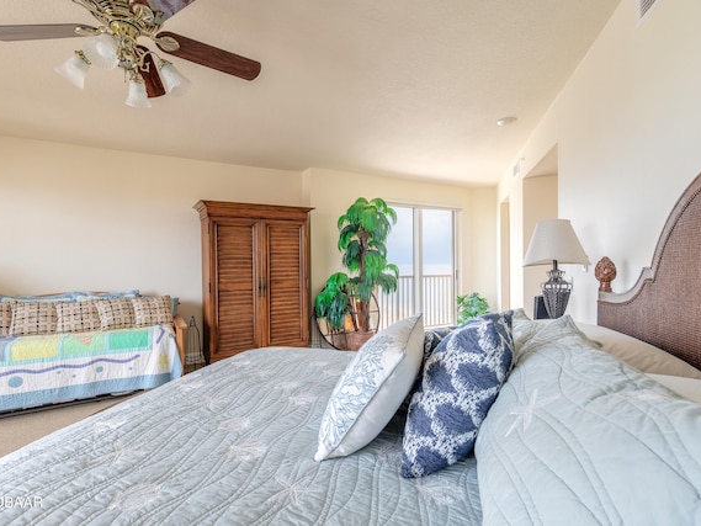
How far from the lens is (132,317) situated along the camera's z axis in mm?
3113

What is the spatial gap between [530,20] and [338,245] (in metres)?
3.04

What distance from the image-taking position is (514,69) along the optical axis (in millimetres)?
2193

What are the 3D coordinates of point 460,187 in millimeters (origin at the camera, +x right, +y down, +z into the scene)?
(1742, -1203, 5302)

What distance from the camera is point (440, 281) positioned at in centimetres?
542

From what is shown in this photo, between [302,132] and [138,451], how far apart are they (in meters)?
2.85

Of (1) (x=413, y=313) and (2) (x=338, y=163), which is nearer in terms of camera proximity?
(2) (x=338, y=163)

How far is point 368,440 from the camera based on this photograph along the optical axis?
0.87 meters

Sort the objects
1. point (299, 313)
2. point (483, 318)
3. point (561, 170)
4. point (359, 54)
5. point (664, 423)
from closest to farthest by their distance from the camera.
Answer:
point (664, 423) → point (483, 318) → point (359, 54) → point (561, 170) → point (299, 313)

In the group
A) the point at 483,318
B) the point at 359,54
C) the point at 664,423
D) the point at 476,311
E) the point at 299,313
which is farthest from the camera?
the point at 476,311

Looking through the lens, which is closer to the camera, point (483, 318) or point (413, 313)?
point (483, 318)

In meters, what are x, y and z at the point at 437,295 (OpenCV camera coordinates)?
(1.42, 0.52, 5.42)

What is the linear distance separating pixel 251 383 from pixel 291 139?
2.60 m

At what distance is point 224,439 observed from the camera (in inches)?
37.5

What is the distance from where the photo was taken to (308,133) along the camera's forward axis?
3.14 meters

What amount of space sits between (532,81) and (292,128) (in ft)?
6.37

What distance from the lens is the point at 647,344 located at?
1.17 meters

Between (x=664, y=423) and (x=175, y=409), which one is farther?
(x=175, y=409)

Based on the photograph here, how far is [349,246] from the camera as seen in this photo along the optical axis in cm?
389

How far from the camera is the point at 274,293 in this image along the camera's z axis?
371 centimetres

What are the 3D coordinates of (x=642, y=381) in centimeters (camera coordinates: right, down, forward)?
(55, 22, 63)

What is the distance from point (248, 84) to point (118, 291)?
8.70 feet

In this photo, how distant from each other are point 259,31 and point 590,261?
7.61 ft
